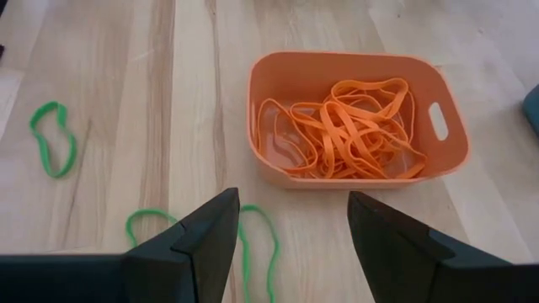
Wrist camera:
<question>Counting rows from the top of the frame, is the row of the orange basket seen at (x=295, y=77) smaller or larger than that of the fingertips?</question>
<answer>smaller</answer>
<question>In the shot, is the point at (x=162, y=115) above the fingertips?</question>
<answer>yes</answer>
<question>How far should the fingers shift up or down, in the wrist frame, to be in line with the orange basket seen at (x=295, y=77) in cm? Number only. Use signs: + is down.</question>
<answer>-3.5</answer>
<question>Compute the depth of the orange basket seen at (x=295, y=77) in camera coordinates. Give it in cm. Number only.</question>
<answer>23.1</answer>
